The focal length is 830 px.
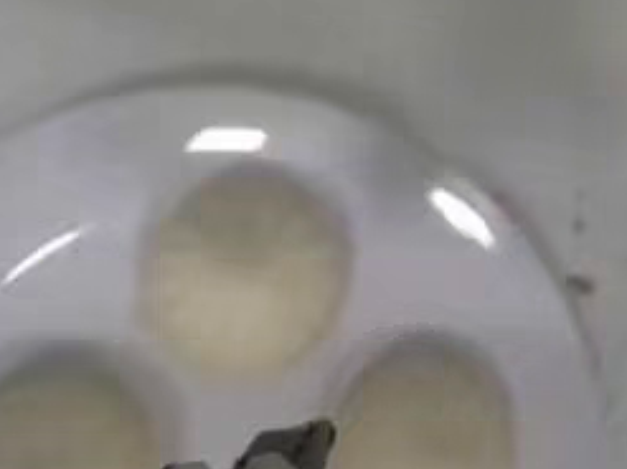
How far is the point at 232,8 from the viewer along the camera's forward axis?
36.4 centimetres

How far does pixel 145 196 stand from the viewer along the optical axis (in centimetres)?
34.3

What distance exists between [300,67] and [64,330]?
142 millimetres

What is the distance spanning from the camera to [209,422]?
337 mm

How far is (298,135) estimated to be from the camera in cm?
34.9

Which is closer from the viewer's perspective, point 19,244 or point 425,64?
point 19,244

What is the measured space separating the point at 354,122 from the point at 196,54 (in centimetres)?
7.1

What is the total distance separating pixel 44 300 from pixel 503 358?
0.610 feet

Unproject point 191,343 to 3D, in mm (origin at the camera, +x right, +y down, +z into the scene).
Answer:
(-46, 43, 341)

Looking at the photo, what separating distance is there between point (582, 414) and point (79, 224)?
8.79 inches

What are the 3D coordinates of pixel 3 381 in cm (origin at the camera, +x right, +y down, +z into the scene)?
(-11.2, 5.5, 33.0)

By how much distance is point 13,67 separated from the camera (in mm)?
353

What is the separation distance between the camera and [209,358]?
341 mm

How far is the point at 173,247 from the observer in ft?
1.128

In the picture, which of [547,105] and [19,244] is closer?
[19,244]

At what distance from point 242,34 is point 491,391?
186 millimetres

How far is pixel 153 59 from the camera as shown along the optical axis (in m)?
0.356

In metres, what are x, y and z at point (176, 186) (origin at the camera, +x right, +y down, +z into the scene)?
(-0.053, -0.019, 0.345)

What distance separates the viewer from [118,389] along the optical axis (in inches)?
13.20

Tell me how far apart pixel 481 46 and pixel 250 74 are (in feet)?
0.349
